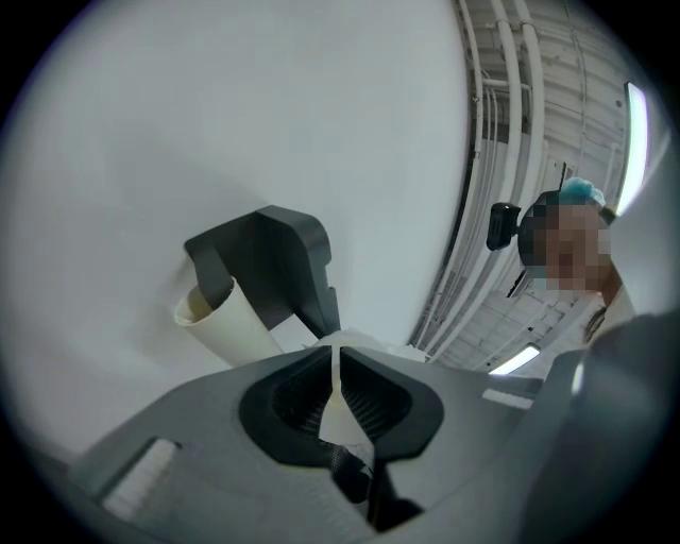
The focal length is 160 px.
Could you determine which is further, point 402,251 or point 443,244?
point 443,244

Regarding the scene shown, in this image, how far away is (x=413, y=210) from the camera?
0.474 metres

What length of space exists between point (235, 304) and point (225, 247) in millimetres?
92

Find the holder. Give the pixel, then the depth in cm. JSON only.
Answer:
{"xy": [265, 260], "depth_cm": 18.4}

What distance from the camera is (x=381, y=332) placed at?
2.636 feet

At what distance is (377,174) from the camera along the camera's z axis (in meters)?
0.280

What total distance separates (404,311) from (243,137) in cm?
111.2

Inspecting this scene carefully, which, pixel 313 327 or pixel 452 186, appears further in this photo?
pixel 452 186

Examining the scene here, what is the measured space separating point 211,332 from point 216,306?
0.61 inches

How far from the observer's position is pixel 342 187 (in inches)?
9.20

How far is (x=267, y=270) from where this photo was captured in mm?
191

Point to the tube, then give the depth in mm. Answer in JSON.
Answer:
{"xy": [218, 319], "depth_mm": 76}

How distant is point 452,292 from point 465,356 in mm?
1660

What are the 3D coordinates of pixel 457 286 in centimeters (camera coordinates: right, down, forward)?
(133.1, 17.4, 158.7)

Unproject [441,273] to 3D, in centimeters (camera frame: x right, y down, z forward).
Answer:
(119.8, 3.0, 172.0)

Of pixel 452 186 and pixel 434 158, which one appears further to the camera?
pixel 452 186

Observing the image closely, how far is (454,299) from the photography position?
1685 millimetres

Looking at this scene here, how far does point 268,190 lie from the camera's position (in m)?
0.159

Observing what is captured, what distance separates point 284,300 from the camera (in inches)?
9.16
